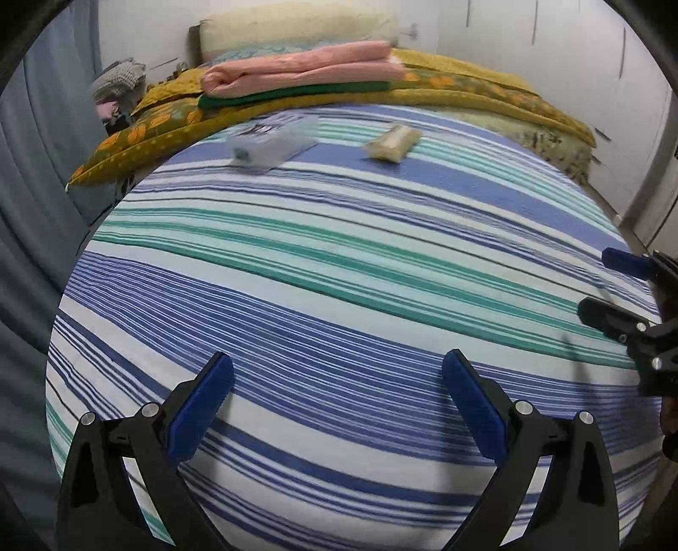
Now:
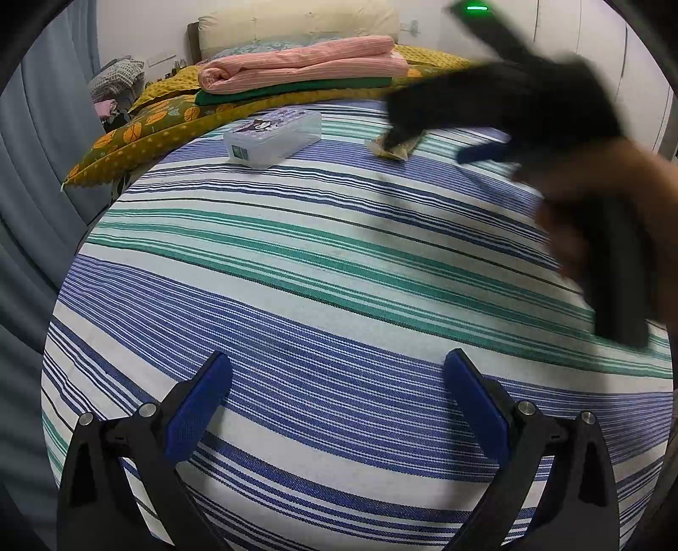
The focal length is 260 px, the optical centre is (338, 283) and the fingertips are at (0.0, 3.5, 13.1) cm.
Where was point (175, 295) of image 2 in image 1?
[179, 287]
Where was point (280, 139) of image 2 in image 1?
[280, 142]
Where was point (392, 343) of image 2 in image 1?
[383, 330]
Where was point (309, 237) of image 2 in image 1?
[306, 234]
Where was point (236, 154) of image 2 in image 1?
[238, 157]
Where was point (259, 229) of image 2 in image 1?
[259, 226]
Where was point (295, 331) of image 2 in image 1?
[292, 318]
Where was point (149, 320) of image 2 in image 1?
[154, 310]
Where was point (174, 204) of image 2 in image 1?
[178, 203]
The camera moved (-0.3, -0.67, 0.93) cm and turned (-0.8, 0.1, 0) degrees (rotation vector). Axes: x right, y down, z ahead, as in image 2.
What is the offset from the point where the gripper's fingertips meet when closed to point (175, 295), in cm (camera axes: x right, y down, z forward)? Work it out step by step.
Match in image 1: (179, 287)
Lens distortion: large, but it mostly cancels out here
Without the rotation = (179, 287) rotated by (0.8, -0.1, 0) degrees = (178, 283)
Parallax in y = 283 - 295 = -12 px
Pixels from centre = 283 - 283 = 0 px
Depth = (focal length · move down - pixels from centre · move ahead) / parallax = (260 · (-0.67) - 0 · 0.93) / (-12) = (-174.2 - 0) / (-12) = -174.2 / (-12) = 14.5 cm
Right of the camera ≈ -10.6 cm
Down from the camera ≈ 0.8 cm
Offset = (right, down, depth) - fingertips = (-10.6, 0.8, 14.5) - (0.0, 3.5, 13.1) = (-10.6, -2.7, 1.4) cm
Between the fingers? no
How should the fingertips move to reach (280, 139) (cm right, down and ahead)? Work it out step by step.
Match in image 1: (280, 142)
Lens distortion: too large to triangulate
Depth ≈ 20.8 cm
Right of the camera ≈ -5.3 cm
Down from the camera ≈ -13.2 cm
Offset = (right, down, depth) - fingertips = (-5.3, -13.2, 20.8) - (0.0, 3.5, 13.1) = (-5.3, -16.7, 7.7) cm
Between the fingers? no
